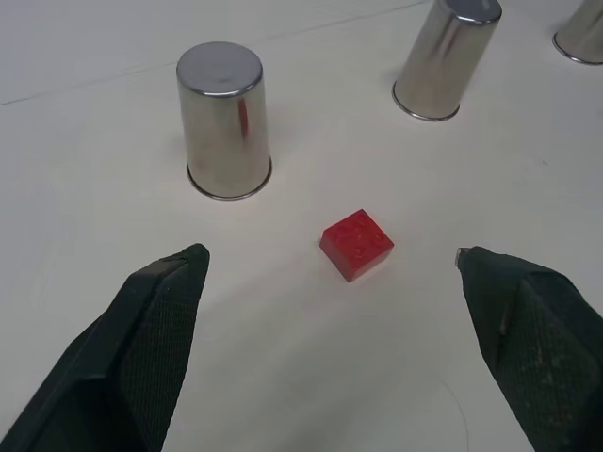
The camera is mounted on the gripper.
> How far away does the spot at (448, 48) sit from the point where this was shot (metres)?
About 0.260 metres.
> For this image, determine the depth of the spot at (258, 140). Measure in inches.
Its depth is about 9.0 inches.
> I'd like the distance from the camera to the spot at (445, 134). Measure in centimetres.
The camera is 30.0 centimetres from the spot at (445, 134).
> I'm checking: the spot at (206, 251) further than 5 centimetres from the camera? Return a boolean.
true
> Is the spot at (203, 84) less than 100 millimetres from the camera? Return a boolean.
false
